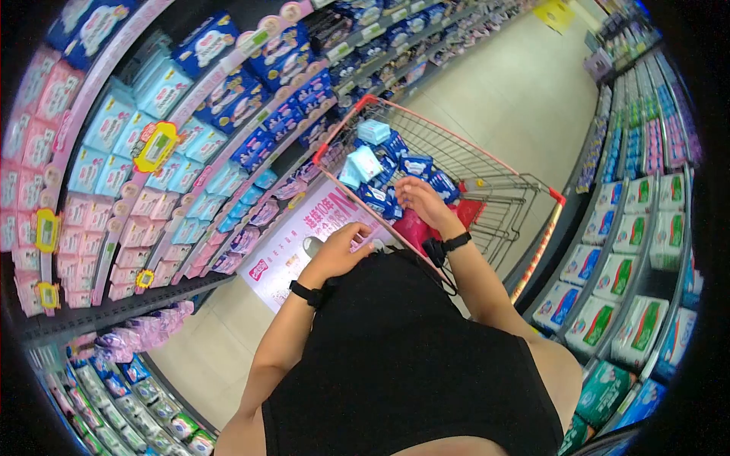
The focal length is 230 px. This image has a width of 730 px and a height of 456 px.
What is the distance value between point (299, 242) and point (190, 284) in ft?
2.45

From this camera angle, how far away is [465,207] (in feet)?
2.85

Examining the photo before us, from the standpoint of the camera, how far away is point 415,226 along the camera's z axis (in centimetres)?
92.3

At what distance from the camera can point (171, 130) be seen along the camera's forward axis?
0.38 meters

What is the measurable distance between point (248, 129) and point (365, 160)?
16.82 inches

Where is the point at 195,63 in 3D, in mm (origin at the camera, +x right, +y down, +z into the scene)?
(-322, -317, 318)

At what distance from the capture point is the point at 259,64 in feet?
1.52

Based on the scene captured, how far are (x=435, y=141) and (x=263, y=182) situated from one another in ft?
2.45

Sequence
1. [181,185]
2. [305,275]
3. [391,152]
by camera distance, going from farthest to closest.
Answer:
[391,152], [181,185], [305,275]

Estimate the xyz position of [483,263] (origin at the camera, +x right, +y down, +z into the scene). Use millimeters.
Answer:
(264, 92, 412)

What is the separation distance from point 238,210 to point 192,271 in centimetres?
42.6

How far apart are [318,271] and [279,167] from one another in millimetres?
725

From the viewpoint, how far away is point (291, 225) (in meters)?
1.44

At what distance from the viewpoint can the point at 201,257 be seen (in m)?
0.97

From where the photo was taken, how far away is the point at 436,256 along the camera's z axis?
0.50 meters

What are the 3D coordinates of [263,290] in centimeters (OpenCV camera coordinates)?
(-61.8, 50.2, 147.5)

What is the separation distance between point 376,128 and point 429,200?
0.51 m

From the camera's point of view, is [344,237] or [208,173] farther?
[208,173]

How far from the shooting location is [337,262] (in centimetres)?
44.5

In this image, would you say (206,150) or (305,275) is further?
(206,150)

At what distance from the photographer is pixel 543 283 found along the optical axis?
1.04 meters

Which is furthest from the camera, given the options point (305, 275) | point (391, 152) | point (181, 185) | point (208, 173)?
point (391, 152)
